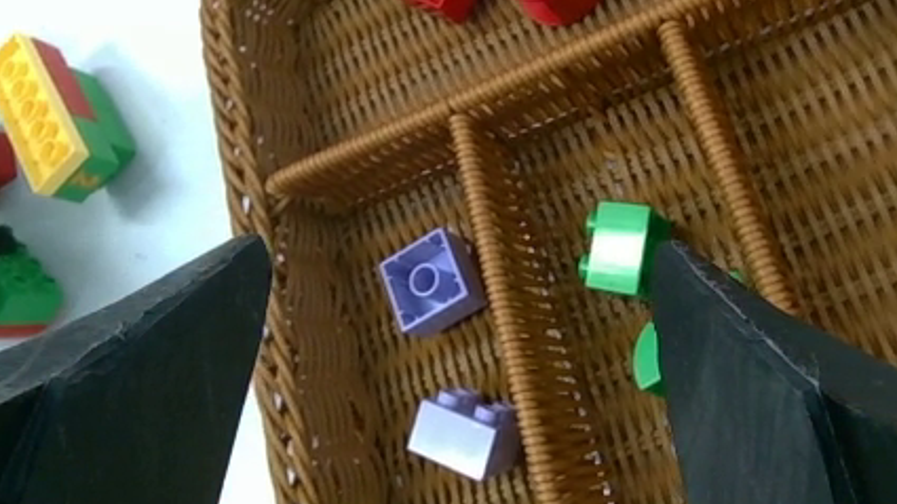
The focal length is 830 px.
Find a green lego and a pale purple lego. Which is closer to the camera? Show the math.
Green lego: pixel (625, 233), depth: about 29.1 cm
Pale purple lego: pixel (433, 285), depth: about 34.0 cm
Compare the depths: 29.1 < 34.0
Closer: green lego
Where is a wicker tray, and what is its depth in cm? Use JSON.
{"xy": [832, 66], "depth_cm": 30.9}
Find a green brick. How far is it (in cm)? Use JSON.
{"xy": [11, 287], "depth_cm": 42.0}
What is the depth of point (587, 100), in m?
0.328
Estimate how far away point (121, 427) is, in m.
0.092
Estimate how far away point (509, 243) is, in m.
0.307
